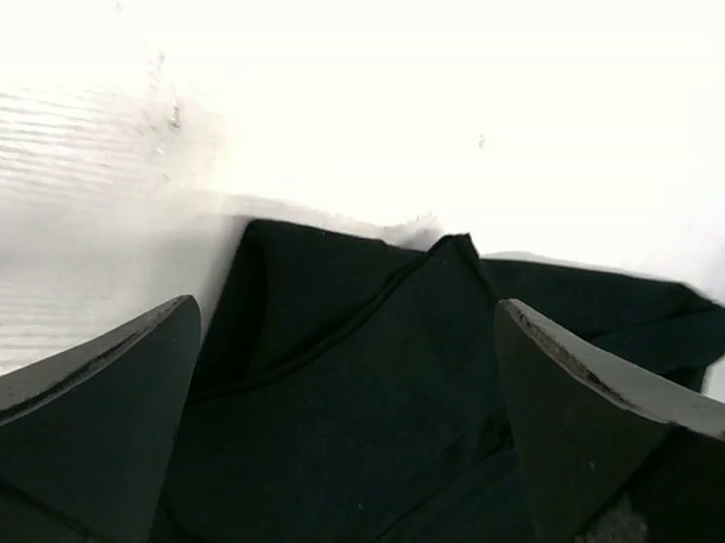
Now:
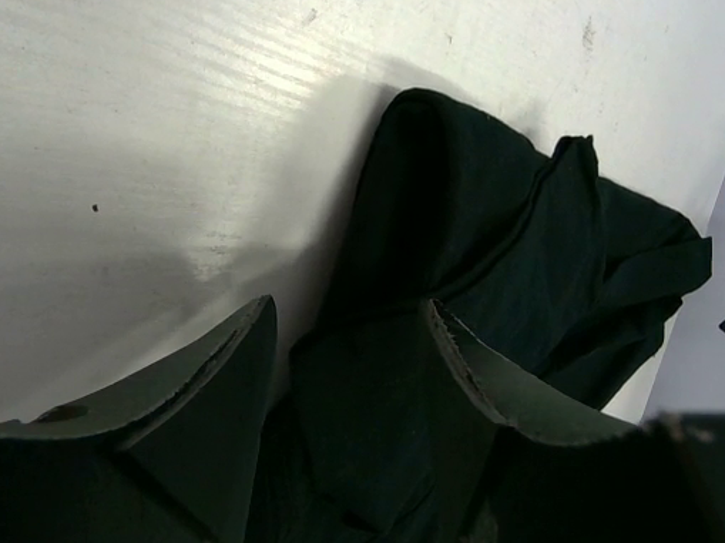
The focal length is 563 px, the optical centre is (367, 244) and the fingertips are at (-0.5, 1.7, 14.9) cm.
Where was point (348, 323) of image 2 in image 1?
[194, 401]
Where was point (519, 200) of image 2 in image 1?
[367, 296]
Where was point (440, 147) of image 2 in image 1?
[265, 263]
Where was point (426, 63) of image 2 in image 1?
[286, 195]
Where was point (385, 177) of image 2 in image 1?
[236, 286]
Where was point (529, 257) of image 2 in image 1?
[387, 341]
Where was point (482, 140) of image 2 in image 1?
[308, 254]
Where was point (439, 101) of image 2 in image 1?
[266, 229]
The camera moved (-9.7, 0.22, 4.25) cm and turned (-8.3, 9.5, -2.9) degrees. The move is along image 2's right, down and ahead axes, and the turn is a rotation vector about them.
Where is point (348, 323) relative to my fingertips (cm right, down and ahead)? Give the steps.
Match in image 1: (194, 401)
Lens distortion: small
Corrected for the turn = (194, 401) rotated by (8.3, -9.5, 2.9) degrees = (86, 312)
Disparity in x = 86 - 348 = -262 px
Pixels from centre = 86 - 367 = -281 px
Depth = (focal length * move right - pixels from centre * move ahead) / disparity = (563 * (-9.7) - (-281) * 4.25) / (-262) = (-5461.1 - (-1194.25)) / (-262) = -4266.85 / (-262) = 16.3 cm
Right of the camera = (x - centre x) * depth / focal length = (348 - 367) * 16.3 / 563 = -0.6 cm
Down from the camera = (y - centre y) * depth / focal length = (323 - 244) * 16.3 / 563 = 2.3 cm
From the fingertips = (right, down, depth) - fingertips = (-0.6, 2.3, 16.3) - (-0.5, 1.7, 14.9) = (-0.1, 0.6, 1.4) cm
If I closed now, would that point be between the fingertips? maybe
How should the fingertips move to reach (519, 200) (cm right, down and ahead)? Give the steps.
Match in image 1: (367, 296)
Lens distortion: small
Corrected for the turn = (367, 296) rotated by (8.3, -9.5, 2.9) degrees = (272, 212)
Disparity in x = 272 - 519 = -247 px
Pixels from centre = 272 - 367 = -95 px
Depth = (focal length * move right - pixels from centre * move ahead) / disparity = (563 * (-9.7) - (-95) * 4.25) / (-247) = (-5461.1 - (-403.75)) / (-247) = -5057.35 / (-247) = 20.5 cm
Right of the camera = (x - centre x) * depth / focal length = (519 - 367) * 20.5 / 563 = 5.5 cm
Down from the camera = (y - centre y) * depth / focal length = (200 - 244) * 20.5 / 563 = -1.6 cm
From the fingertips = (right, down, depth) - fingertips = (5.5, -1.6, 20.5) - (-0.5, 1.7, 14.9) = (6.0, -3.3, 5.6) cm
If I closed now, would that point be between the fingertips? no
